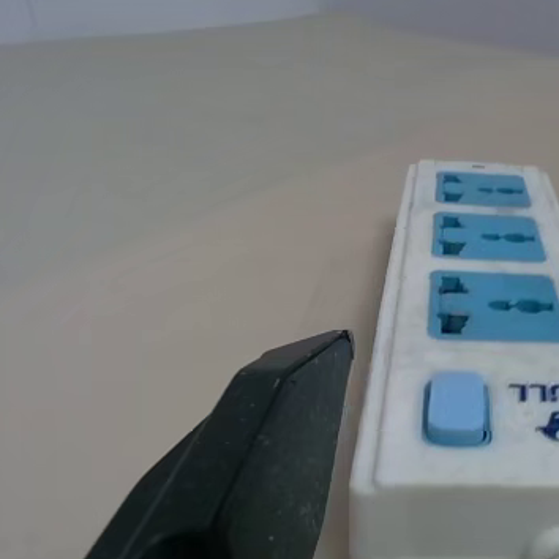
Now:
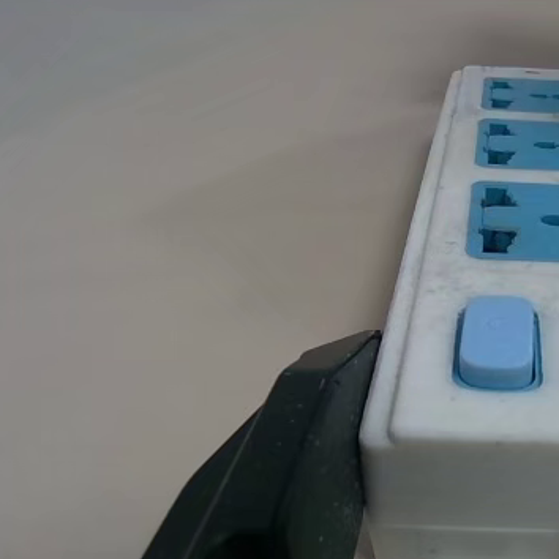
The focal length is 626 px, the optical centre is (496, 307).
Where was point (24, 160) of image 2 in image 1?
[314, 204]
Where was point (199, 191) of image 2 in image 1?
hidden
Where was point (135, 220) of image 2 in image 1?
hidden
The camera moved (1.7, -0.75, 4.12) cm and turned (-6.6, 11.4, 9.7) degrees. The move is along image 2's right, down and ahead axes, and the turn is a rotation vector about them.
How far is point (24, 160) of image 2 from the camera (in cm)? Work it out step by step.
In image 1: (314, 204)
Lens distortion: too large to triangulate
Depth by eye ≈ 20.8 cm
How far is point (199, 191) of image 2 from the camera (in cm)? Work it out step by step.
In image 1: hidden, so can't triangulate
Depth by eye ≈ 19.7 cm
